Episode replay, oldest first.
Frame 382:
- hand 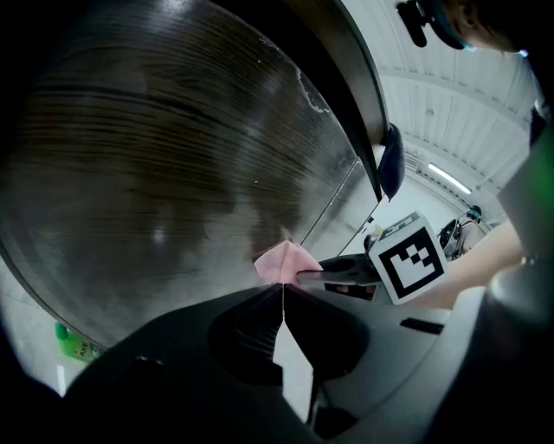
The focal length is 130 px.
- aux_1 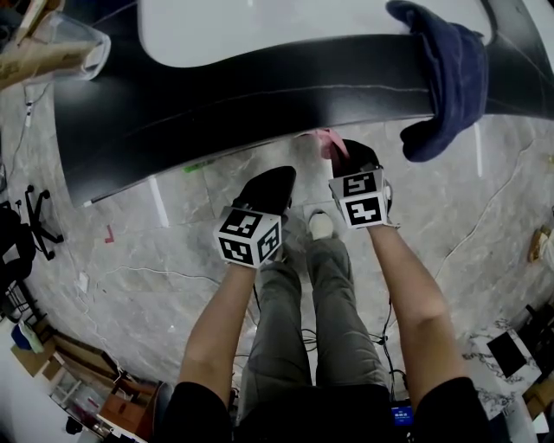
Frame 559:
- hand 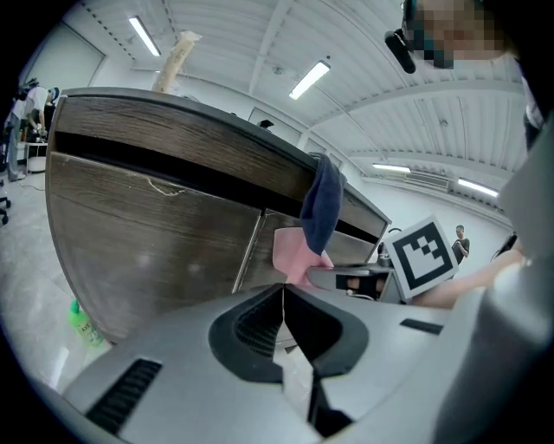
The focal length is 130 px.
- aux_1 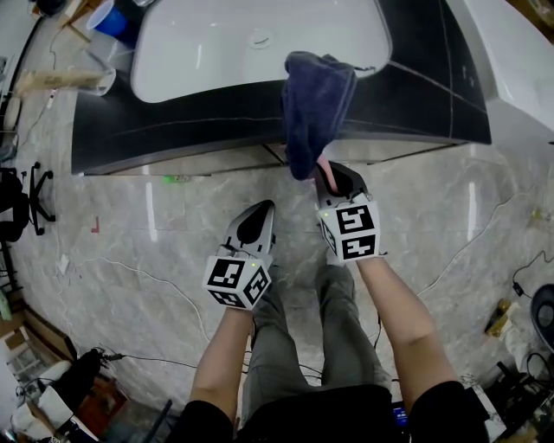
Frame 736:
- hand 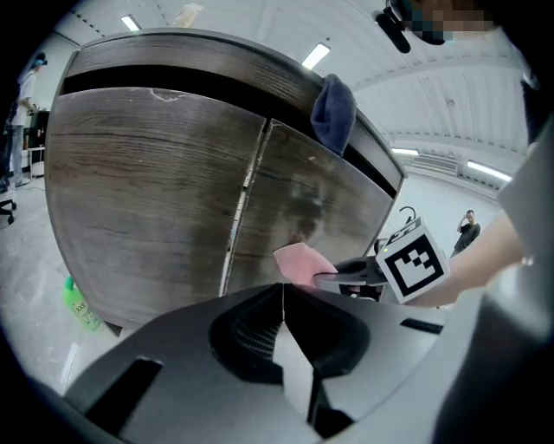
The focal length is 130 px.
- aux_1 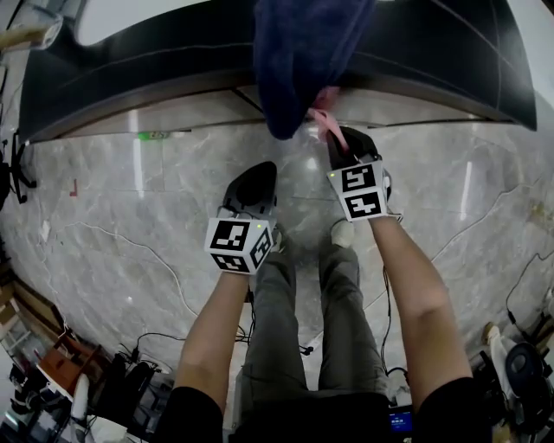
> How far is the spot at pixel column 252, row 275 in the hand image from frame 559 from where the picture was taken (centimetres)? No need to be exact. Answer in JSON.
{"value_cm": 22}
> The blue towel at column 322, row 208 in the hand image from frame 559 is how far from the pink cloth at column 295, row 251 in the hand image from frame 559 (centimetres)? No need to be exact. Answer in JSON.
{"value_cm": 9}
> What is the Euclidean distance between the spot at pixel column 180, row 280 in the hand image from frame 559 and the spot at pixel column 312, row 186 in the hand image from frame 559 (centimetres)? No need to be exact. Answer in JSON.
{"value_cm": 24}
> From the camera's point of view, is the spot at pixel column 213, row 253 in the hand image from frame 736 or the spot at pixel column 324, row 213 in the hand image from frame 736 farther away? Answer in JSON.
{"value": "spot at pixel column 324, row 213 in the hand image from frame 736"}
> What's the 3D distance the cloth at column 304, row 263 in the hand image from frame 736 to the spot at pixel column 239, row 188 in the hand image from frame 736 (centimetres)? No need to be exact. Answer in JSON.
{"value_cm": 16}
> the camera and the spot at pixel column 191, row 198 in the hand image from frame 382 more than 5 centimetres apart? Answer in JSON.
{"value": true}
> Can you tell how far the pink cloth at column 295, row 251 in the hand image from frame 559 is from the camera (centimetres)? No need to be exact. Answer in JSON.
{"value_cm": 22}
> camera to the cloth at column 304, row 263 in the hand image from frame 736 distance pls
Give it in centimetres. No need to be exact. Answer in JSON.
{"value_cm": 23}
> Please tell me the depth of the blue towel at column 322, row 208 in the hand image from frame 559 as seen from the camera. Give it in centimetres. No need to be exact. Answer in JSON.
{"value_cm": 15}
